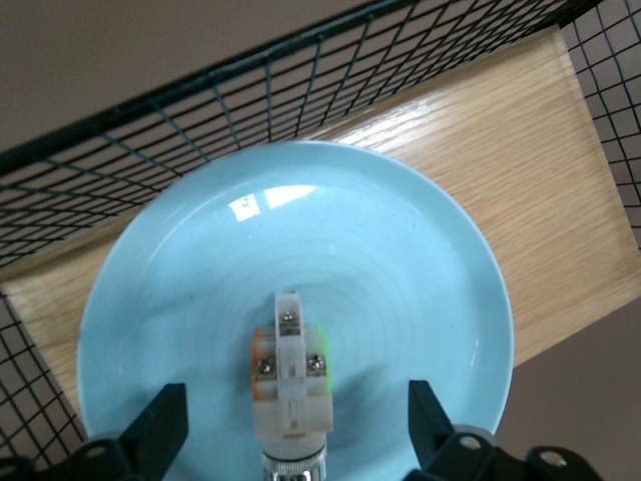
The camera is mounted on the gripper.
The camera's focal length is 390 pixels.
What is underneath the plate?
A light wood-grain board is under the plate.
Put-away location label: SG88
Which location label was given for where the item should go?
The location label given is SG88.
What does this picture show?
It shows a light blue plate on a wood-grain board inside dark wire mesh, seen from above with black gripper fingers at the bottom edge.
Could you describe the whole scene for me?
A glossy light blue plate sits over a light wood-grain board, with a dark wire mesh running along the top and sides. A white device with metal screws and a silver metal end is in front of the plate, between two black gripper fingers. The surface beyond the mesh is a plain brownish grey.
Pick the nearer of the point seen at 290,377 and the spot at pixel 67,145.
The spot at pixel 67,145
